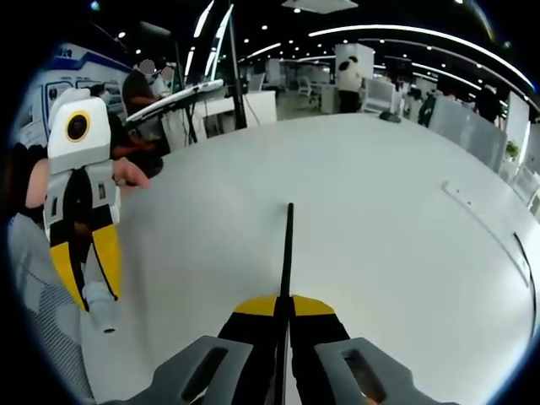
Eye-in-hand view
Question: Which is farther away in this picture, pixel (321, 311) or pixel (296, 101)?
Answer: That's pixel (296, 101).

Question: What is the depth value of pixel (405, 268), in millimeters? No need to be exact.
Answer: Maybe 128 mm.

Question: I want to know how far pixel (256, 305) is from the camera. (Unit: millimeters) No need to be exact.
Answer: Roughly 89 mm from the viewpoint.

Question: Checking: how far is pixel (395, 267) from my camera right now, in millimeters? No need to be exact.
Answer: It's 132 mm away.

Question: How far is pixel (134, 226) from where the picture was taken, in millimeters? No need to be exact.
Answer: The camera is 195 mm from pixel (134, 226).

